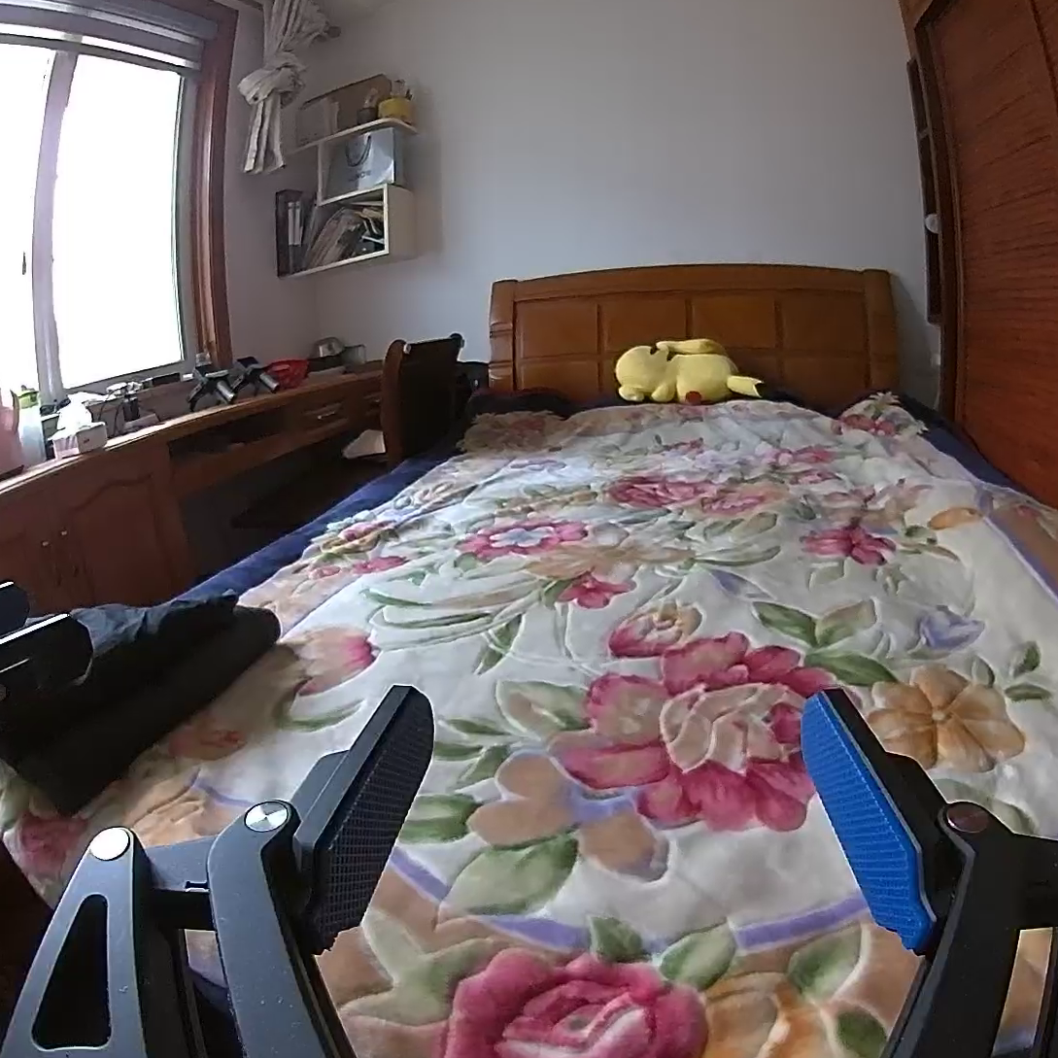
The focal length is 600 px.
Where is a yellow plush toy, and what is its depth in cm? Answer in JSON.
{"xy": [695, 370], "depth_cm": 177.4}
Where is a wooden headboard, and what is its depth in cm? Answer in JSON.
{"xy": [813, 331], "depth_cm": 187.4}
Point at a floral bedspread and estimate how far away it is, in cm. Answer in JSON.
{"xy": [619, 928], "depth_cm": 28.4}
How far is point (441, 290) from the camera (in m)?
2.022
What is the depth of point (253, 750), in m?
0.439
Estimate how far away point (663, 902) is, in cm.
30.3
